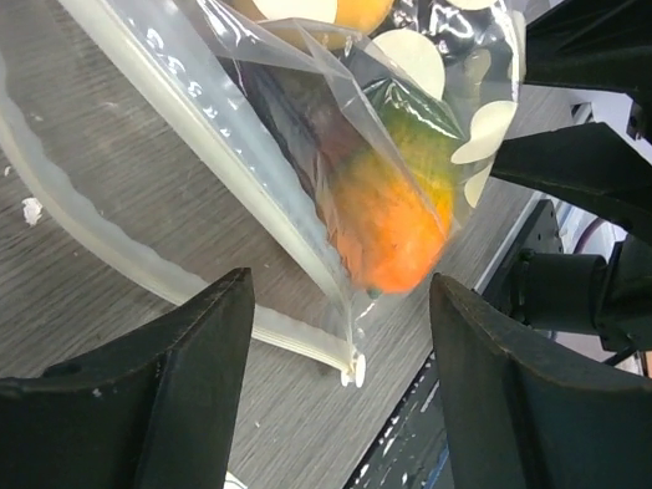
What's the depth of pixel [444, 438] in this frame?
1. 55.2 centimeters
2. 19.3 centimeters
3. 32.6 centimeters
3. 32.6 centimeters
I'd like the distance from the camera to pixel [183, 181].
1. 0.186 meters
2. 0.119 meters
1. 0.186 meters
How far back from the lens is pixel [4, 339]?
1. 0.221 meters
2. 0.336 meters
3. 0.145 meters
3. 0.145 meters
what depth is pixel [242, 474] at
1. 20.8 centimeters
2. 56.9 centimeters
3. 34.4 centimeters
1. 20.8 centimeters
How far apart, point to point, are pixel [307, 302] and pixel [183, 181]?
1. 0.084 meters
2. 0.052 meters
1. 0.084 meters
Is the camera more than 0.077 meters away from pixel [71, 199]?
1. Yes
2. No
1. Yes
